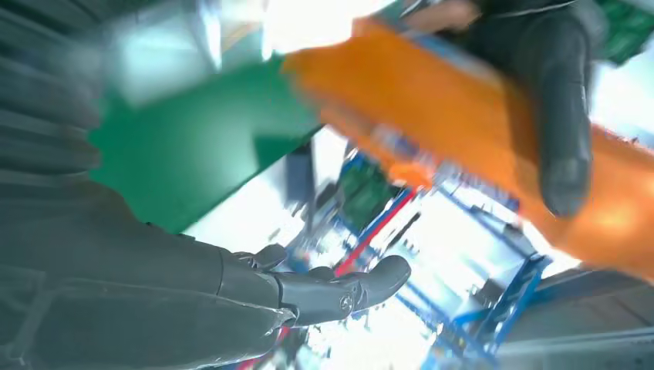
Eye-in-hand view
Between the point at (266, 238) and the point at (376, 179), the one lying at greater depth is the point at (376, 179).
Out of the point at (156, 216) and the point at (339, 146), closest to the camera is the point at (156, 216).
